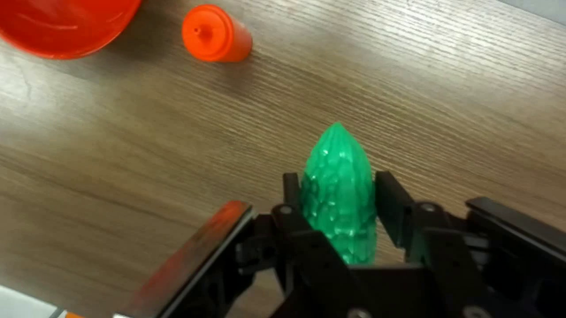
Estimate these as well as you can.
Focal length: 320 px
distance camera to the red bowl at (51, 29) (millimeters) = 282
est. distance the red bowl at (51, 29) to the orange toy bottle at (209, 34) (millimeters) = 173
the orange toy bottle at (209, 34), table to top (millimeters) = 96
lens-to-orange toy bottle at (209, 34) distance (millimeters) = 210
